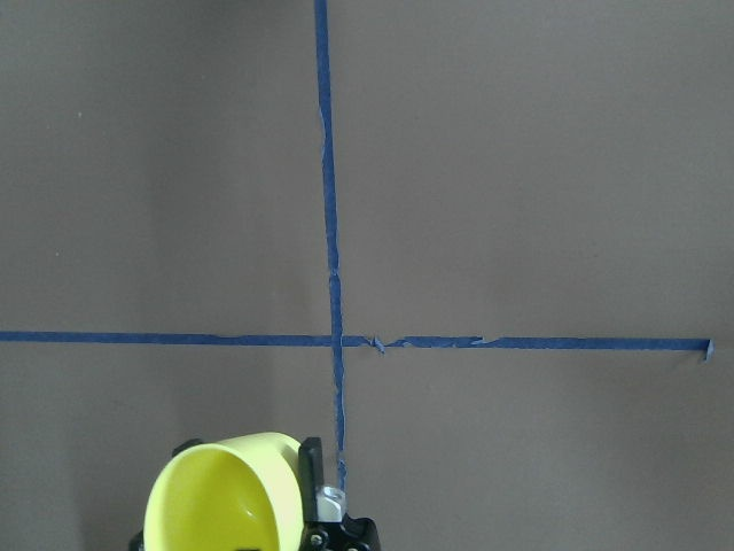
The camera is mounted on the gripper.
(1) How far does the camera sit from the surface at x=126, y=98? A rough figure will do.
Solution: 45 cm
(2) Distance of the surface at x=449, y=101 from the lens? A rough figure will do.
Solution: 42 cm
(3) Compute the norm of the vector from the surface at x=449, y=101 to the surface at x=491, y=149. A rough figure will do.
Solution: 5 cm
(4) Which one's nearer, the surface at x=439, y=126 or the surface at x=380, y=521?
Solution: the surface at x=439, y=126
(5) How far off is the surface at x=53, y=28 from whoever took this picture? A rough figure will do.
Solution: 44 cm
